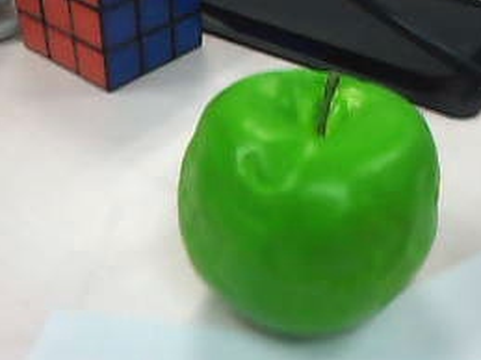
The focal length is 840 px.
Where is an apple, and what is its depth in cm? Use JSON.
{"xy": [311, 171], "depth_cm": 22.1}
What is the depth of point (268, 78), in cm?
25.5
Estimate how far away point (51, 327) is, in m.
0.256
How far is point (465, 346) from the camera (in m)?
0.262
